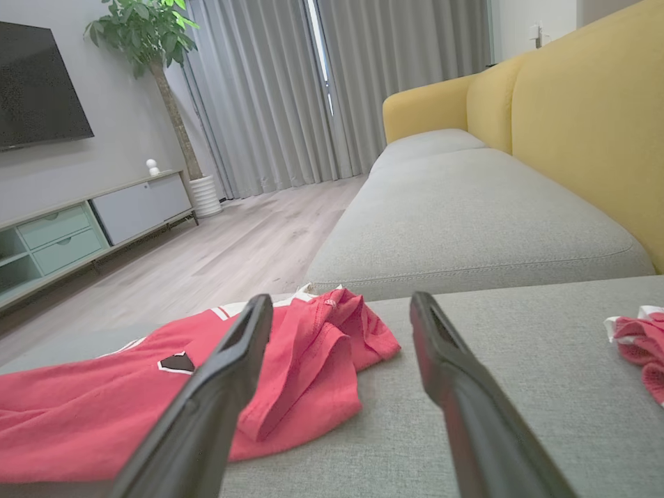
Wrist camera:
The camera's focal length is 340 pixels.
front-most of the spot at (51, 150), the spot at (342, 230) = the spot at (342, 230)
front-most of the spot at (610, 320), the spot at (297, 229) = the spot at (610, 320)
front-most of the spot at (128, 40), the spot at (285, 317) = the spot at (285, 317)
